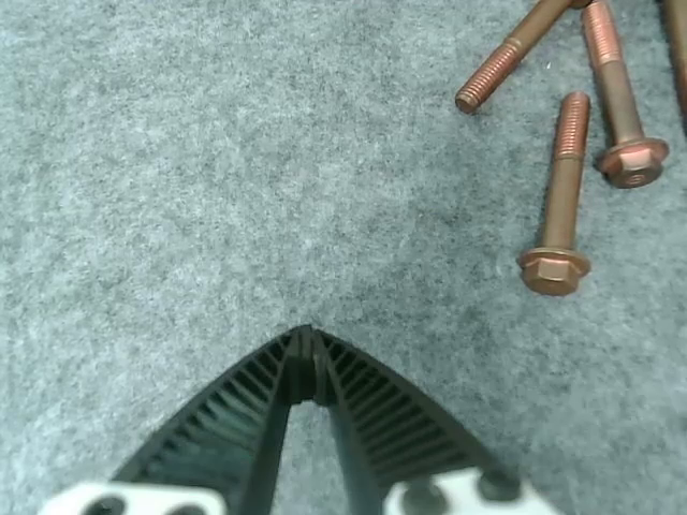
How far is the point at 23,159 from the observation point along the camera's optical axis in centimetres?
18.1

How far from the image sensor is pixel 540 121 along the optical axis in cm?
17.9

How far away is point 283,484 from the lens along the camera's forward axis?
14.6cm

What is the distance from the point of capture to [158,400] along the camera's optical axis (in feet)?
0.505

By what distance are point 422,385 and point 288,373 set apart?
0.056 metres

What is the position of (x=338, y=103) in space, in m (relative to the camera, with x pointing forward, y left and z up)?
(0.184, 0.001, 0.059)

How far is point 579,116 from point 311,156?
0.095 meters

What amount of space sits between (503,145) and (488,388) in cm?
8.6

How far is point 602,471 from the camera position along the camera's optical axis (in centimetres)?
14.4

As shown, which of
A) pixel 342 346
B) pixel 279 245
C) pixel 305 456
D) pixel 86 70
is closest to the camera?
pixel 342 346

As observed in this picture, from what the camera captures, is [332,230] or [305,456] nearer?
[305,456]

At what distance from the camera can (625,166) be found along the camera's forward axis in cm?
15.8

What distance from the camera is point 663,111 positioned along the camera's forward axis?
179 millimetres

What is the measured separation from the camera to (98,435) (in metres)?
0.152

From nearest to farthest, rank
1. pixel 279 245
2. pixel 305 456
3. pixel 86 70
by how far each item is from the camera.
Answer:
pixel 305 456
pixel 279 245
pixel 86 70

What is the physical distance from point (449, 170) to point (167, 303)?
108 mm

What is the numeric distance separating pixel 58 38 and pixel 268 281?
13.6cm

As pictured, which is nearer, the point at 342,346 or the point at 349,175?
the point at 342,346

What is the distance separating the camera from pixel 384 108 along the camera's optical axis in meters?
0.182

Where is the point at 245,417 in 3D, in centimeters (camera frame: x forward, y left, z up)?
(9.5, 1.9, -3.1)

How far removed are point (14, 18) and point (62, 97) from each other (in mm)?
48

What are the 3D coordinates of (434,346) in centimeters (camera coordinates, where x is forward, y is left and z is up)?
(15.7, -3.0, -2.9)
